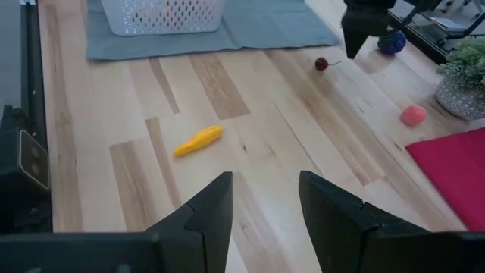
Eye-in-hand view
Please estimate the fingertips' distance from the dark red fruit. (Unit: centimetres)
37
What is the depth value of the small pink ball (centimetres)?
38
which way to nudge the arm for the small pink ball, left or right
right
